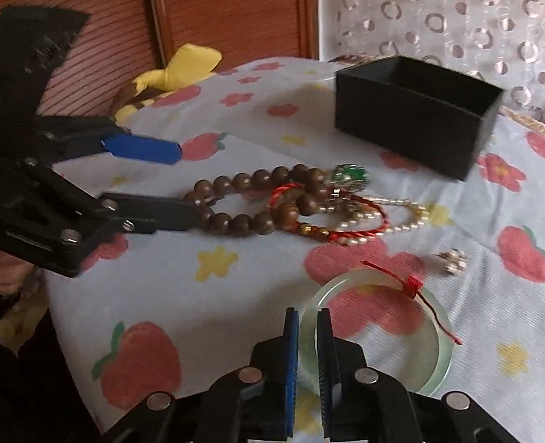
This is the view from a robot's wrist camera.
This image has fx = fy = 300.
1. camera to the spot at (263, 119) distance pls
11.5 inches
2. The spot at (225, 201) — depth?
8.0 inches
3. What depth would a depth sensor at the camera report for the spot at (477, 170)?
7.9 inches
4. How far from the camera would you say the spot at (491, 370) is?
3.8 inches
5. quick check: the spot at (206, 66) or the spot at (252, 367) closer to cam?
The spot at (252, 367)
6. need distance the spot at (252, 367) to the spot at (263, 119)
10.1 inches
7. What depth does the camera see the spot at (108, 343) at?
5.2 inches
